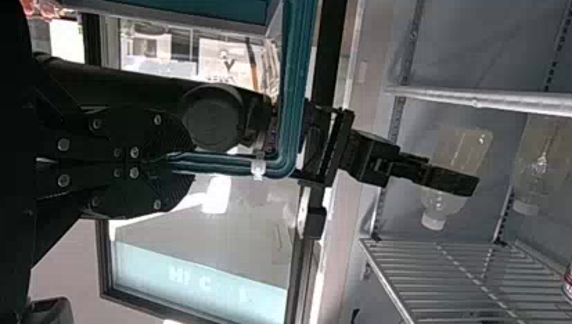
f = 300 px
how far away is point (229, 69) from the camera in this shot 644 mm
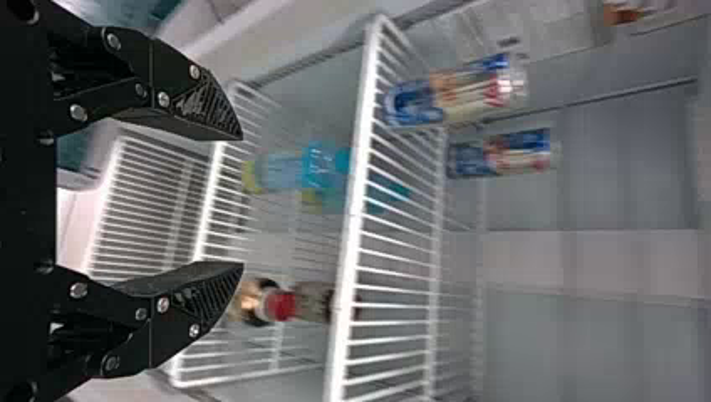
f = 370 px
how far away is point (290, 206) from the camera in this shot 701 mm
